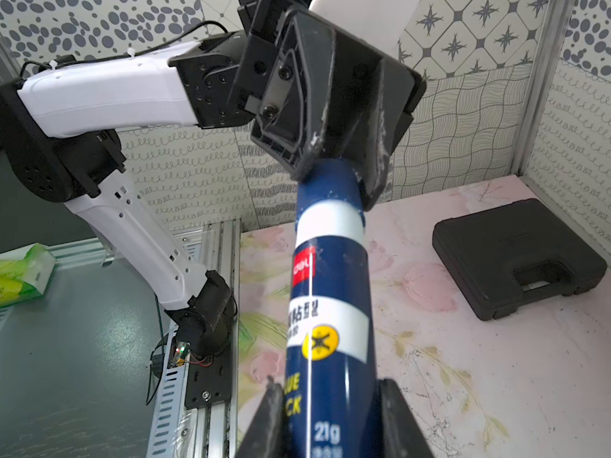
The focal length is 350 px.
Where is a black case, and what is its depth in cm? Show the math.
Position in the image: (521, 255)
Endpoints: (450, 275), (578, 236)
Size in the image = √((578 - 450)² + (275 - 236)²) = 134 px
True size ≈ 24.0 cm
Depth = focal length × true size / size in the image = 350 × 24.0 / 134 = 62.7 cm
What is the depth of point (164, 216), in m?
0.816
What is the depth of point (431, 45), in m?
0.695
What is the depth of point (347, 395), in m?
0.073
